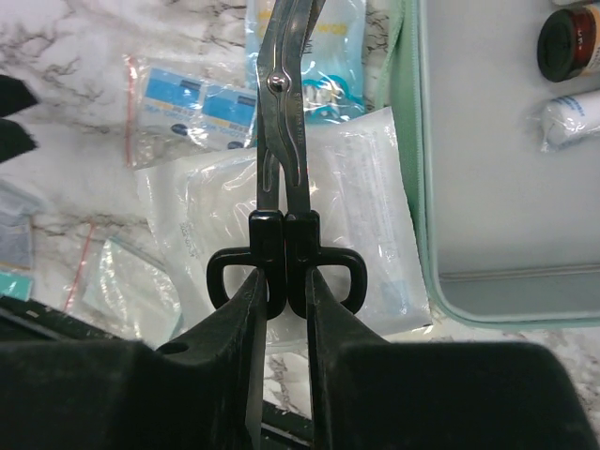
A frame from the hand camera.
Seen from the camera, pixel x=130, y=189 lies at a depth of 12.3 inches.
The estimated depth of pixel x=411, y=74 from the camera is 8.1 inches.
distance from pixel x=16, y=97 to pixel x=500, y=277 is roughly 14.0 inches
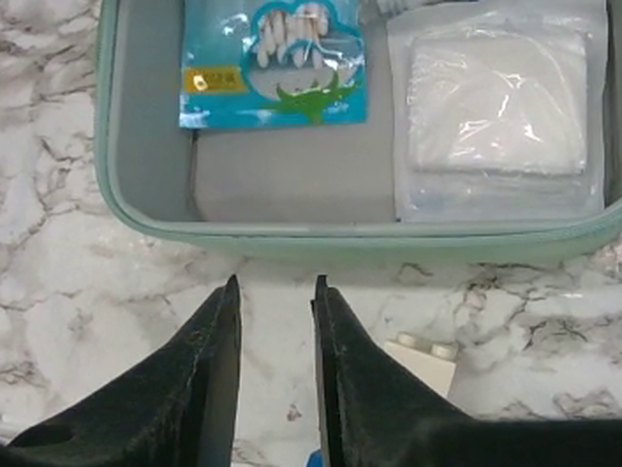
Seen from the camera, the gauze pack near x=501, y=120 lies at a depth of 12.0 inches.
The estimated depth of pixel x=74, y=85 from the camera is 15.9 inches.
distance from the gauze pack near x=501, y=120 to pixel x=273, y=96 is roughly 4.3 inches
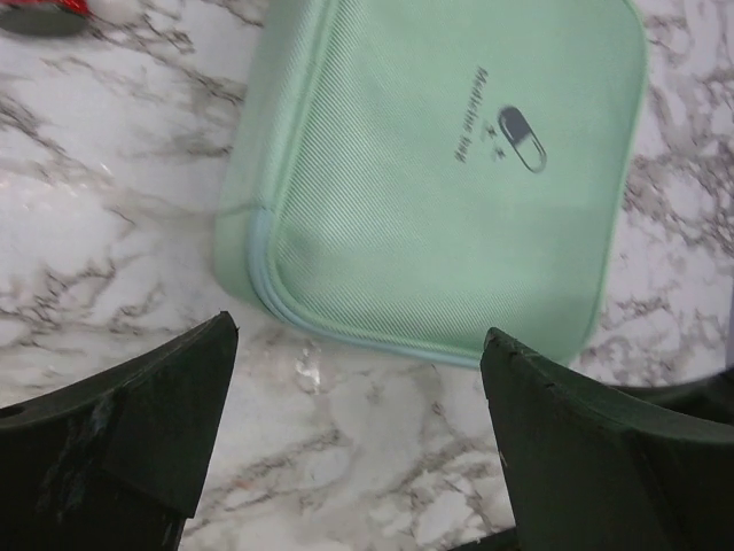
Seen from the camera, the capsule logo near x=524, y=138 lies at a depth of 9.9 inches.
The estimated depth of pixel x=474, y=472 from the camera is 15.1 inches.
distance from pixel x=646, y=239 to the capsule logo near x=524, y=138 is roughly 12.4 inches
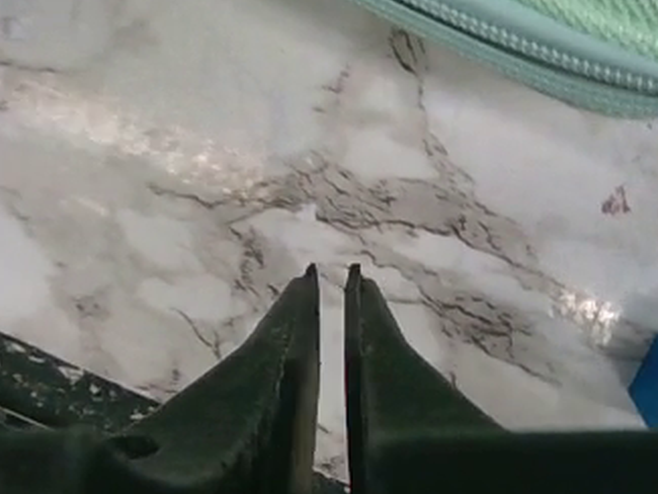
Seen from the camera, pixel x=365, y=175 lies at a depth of 8.5 inches.
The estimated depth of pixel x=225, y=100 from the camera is 8.5 inches.
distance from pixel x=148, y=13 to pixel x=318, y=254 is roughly 3.1 inches
